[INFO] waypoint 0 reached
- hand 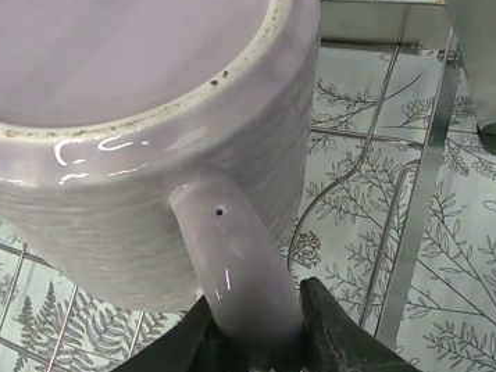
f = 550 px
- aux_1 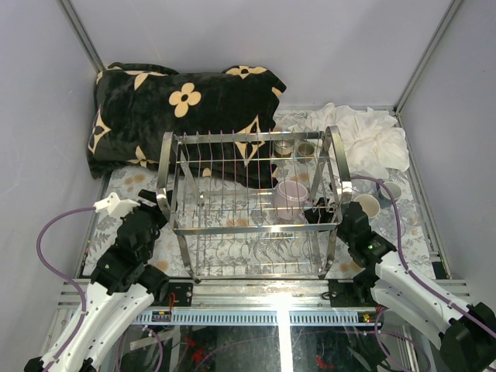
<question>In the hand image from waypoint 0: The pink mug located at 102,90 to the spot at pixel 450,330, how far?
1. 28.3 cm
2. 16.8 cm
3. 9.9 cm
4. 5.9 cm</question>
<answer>2</answer>
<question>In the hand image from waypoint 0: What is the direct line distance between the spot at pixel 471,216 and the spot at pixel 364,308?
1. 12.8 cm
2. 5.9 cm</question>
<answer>2</answer>
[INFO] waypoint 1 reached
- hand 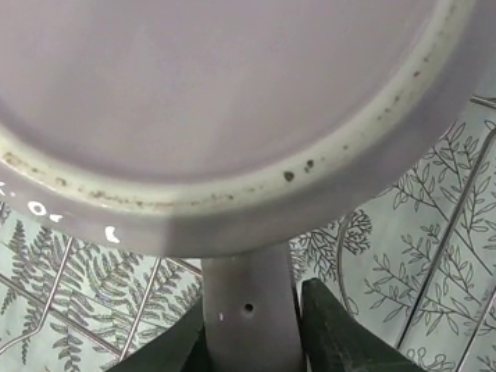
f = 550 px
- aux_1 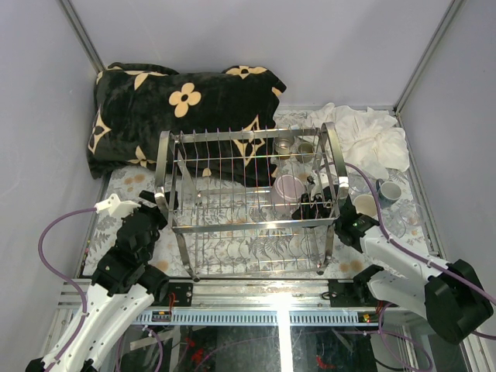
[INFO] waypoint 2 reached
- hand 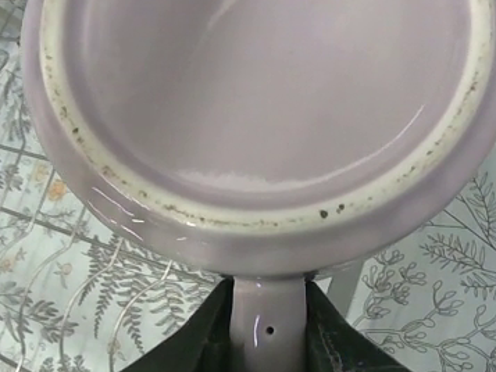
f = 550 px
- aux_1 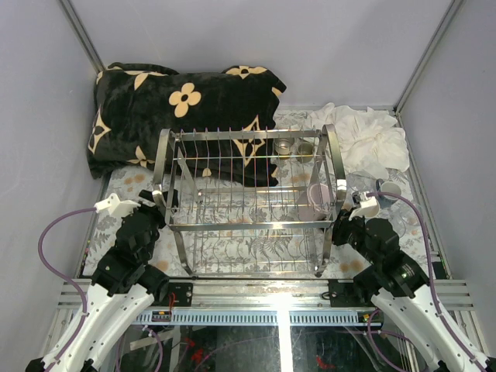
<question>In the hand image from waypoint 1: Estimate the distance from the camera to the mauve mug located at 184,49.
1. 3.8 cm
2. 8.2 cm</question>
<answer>2</answer>
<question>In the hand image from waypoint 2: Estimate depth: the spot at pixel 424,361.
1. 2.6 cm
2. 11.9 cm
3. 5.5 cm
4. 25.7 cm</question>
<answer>4</answer>
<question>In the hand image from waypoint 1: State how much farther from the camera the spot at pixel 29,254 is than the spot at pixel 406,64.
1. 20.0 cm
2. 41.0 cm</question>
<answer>1</answer>
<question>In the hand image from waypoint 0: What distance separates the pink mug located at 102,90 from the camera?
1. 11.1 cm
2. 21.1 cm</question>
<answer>1</answer>
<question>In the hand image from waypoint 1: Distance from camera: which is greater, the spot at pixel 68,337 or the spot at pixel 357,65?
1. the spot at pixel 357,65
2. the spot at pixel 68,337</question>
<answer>2</answer>
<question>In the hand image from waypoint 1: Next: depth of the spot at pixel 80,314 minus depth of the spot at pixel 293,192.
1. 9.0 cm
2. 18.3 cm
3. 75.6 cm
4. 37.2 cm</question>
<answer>2</answer>
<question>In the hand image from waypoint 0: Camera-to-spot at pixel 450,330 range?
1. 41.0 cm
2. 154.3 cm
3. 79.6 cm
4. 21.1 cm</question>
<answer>4</answer>
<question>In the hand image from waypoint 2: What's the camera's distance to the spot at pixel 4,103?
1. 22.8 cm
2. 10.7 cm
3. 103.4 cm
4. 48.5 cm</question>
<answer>4</answer>
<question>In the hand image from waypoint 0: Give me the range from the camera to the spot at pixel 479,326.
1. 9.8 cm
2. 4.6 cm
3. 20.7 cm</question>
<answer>3</answer>
